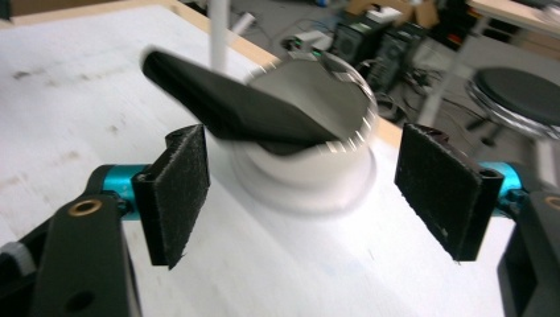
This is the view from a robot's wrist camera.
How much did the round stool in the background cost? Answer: I can't tell its price from the photo.
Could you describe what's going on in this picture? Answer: A gripper with two dark padded fingers is open above a pale, worn tabletop. Between the fingers is a blurry white round container with a long black object lying across its rim. Behind the table are a round stool and a jumble of dark equipment and cables on the floor.
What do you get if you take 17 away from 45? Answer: 28
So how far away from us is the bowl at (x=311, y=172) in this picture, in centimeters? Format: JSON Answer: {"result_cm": 25.1}
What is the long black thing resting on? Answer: It is resting across the rim of the white round container.
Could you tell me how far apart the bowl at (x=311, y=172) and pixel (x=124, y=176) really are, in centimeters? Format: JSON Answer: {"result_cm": 18.4}
